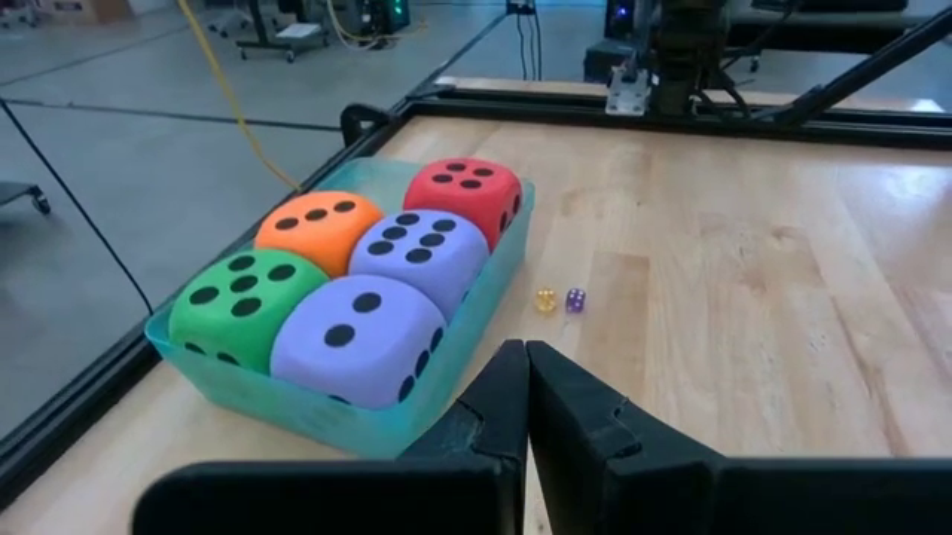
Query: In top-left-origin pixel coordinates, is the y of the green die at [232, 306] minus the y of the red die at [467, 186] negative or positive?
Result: positive
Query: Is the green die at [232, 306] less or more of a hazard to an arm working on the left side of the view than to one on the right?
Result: more
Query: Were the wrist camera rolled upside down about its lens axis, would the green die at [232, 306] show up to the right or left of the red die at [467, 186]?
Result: right
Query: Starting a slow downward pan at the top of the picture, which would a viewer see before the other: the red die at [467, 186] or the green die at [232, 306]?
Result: the red die
